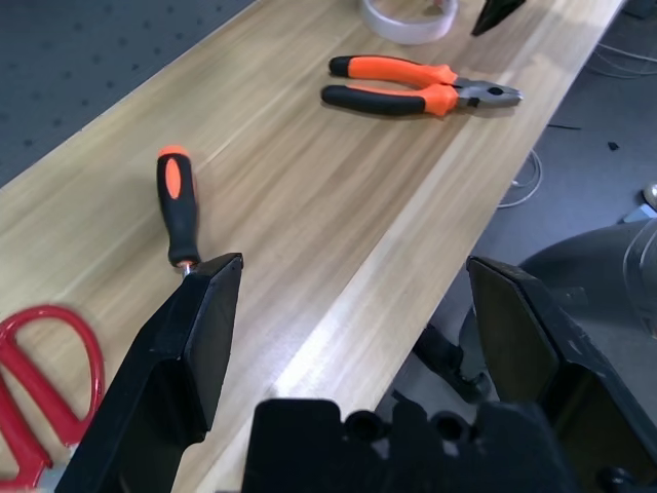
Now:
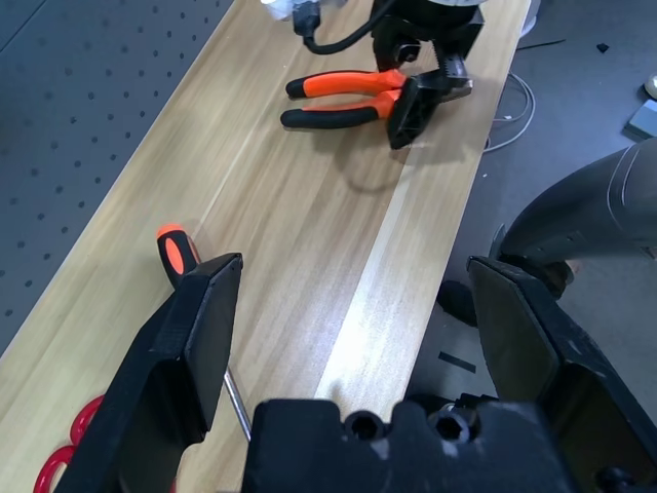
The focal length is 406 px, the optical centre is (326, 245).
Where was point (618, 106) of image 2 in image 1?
[616, 202]
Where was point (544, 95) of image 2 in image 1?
[552, 172]
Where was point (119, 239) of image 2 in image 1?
[114, 152]
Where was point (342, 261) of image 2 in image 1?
[350, 237]
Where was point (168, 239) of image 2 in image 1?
[171, 160]
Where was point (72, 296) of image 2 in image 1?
[42, 194]
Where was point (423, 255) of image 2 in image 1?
[437, 253]
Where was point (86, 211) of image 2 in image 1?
[88, 111]
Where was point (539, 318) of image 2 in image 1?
on the gripper
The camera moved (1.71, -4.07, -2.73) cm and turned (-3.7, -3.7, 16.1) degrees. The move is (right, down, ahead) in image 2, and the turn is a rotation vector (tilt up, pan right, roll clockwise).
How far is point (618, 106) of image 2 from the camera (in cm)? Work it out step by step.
In image 1: (616, 202)
Lens distortion: small
With the camera's turn undone = (616, 202) rotated by (3.7, 3.7, -16.1) degrees = (633, 85)
Shift in y = 85 - 106 = -21 px
Pixels from centre = 85 - 245 = -160 px
Depth = (focal length * move down - pixels from centre * move ahead) / shift = (406 * (-4.07) - (-160) * (-2.73)) / (-21) = (-1652.42 - 436.8) / (-21) = -2089.22 / (-21) = 99.5 cm
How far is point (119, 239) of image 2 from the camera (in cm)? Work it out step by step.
In image 1: (114, 152)
Lens distortion: small
With the camera's turn undone = (114, 152) rotated by (3.7, 3.7, -16.1) degrees = (123, 186)
Shift in y = 186 - 239 = -53 px
Pixels from centre = 186 - 245 = -59 px
Depth = (focal length * move down - pixels from centre * move ahead) / shift = (406 * (-4.07) - (-59) * (-2.73)) / (-53) = (-1652.42 - 161.07) / (-53) = -1813.49 / (-53) = 34.2 cm
